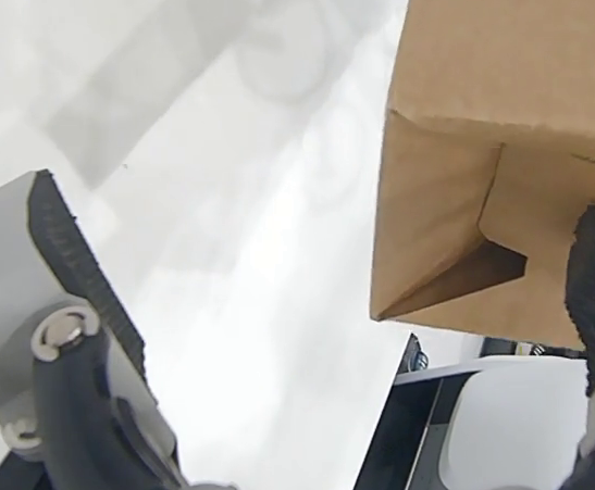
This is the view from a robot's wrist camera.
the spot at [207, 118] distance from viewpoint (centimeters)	23
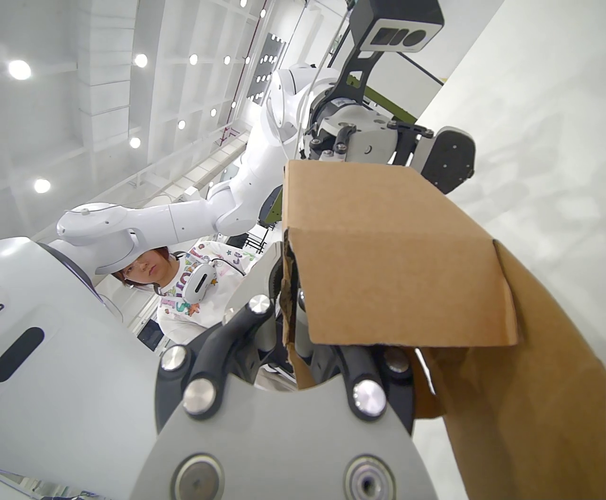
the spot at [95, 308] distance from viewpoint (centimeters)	33
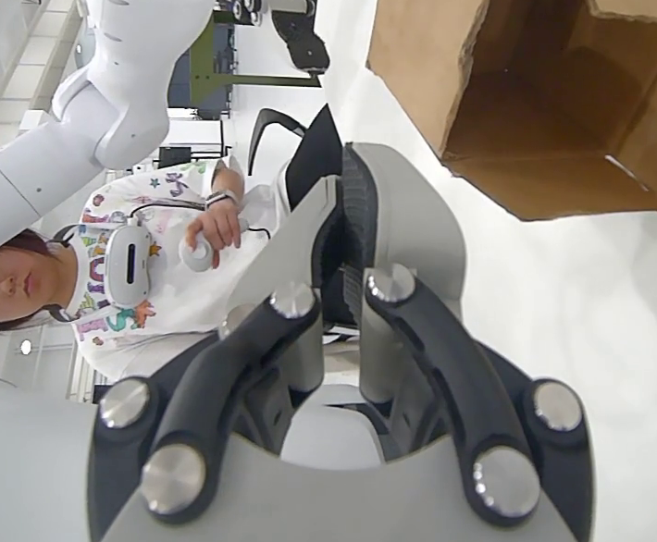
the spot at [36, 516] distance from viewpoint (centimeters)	39
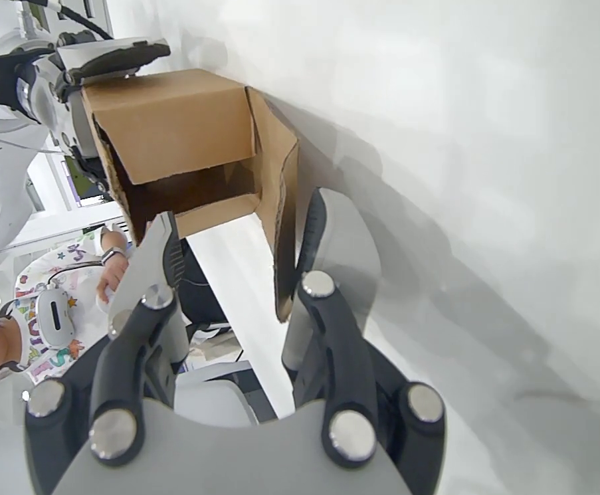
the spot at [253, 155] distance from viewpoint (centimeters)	17
